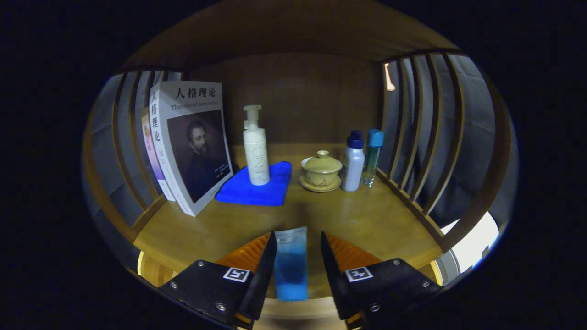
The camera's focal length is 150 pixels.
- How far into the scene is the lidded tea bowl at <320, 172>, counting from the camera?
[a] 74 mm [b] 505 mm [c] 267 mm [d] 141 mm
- [c] 267 mm
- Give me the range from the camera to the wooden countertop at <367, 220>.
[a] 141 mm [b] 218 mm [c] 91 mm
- [b] 218 mm
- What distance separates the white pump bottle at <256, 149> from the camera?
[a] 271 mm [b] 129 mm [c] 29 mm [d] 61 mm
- [a] 271 mm
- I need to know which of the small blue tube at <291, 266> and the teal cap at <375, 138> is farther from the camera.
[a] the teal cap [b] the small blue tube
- [a] the teal cap
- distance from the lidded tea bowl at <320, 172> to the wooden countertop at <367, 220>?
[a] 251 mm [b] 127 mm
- [b] 127 mm
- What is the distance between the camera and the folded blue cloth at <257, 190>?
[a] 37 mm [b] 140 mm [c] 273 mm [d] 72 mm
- [c] 273 mm
